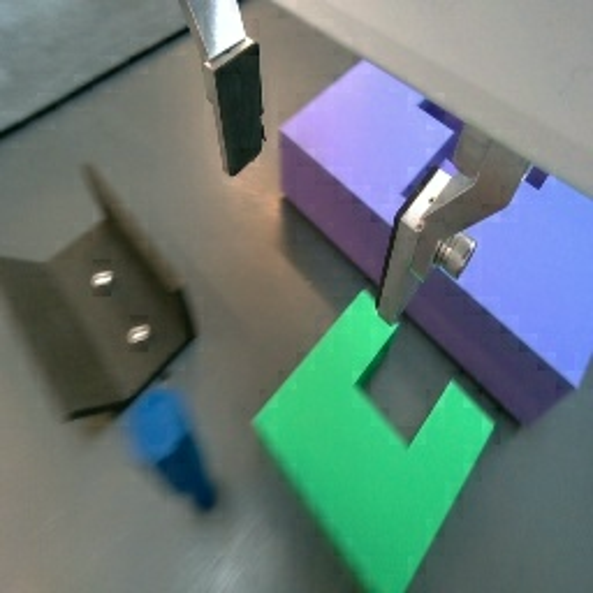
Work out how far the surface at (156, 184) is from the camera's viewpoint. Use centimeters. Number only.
32.9
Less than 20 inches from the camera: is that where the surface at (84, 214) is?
Yes.
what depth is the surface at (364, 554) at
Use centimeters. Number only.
18.0
